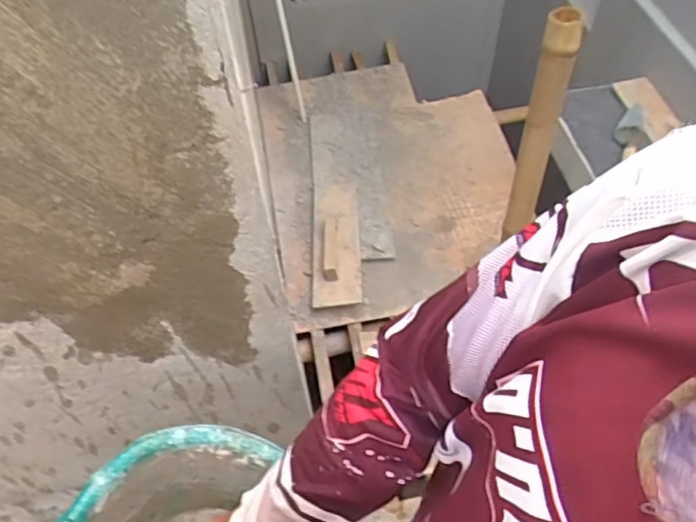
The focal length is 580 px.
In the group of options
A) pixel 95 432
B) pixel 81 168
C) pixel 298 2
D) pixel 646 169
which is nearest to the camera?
pixel 646 169

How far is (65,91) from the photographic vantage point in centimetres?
44.2

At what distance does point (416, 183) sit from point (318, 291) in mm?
561

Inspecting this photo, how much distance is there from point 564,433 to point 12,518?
1.43 m

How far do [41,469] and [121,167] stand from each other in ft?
2.63

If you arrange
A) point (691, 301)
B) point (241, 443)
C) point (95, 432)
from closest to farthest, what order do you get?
point (691, 301) → point (241, 443) → point (95, 432)

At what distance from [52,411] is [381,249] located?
1.13 meters

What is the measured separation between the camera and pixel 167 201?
22.47 inches

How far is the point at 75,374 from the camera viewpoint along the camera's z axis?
0.81 metres

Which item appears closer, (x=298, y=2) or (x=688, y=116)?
(x=688, y=116)

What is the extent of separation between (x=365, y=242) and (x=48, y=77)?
143.6 centimetres

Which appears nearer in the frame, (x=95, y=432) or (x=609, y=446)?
(x=609, y=446)

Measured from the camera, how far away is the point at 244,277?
0.71m

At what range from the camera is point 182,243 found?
626 mm

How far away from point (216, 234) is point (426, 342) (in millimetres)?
299

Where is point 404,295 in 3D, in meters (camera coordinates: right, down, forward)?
(0.170, 0.105, 1.766)

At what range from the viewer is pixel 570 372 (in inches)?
10.37

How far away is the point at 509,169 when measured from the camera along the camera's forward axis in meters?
2.00

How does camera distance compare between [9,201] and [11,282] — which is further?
[11,282]

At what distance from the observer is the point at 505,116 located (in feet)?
7.34

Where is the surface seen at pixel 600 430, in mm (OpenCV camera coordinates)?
(104, 70, 245)

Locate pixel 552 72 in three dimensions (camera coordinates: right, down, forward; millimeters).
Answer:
(371, -342, 1055)

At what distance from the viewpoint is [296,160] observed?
6.779 feet
